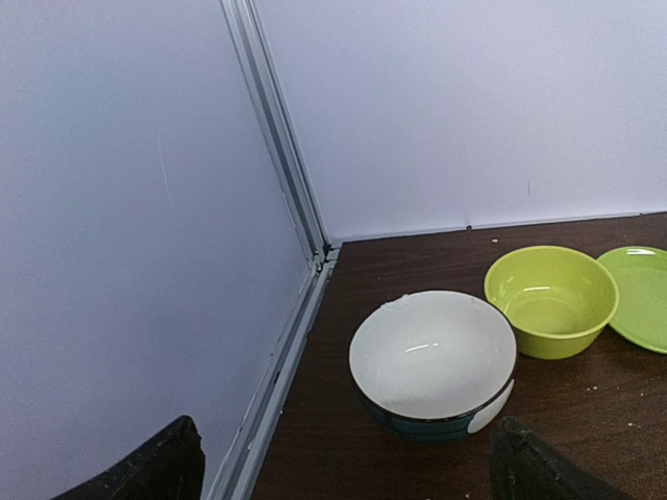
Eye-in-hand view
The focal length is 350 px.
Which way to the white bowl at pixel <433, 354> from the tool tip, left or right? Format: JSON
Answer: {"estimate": "right"}
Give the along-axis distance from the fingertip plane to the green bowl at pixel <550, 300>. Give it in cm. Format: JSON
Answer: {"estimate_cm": 18.1}
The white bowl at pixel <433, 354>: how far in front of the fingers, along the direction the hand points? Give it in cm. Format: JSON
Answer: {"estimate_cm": 14.6}
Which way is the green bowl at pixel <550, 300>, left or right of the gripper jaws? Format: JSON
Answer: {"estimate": "right"}
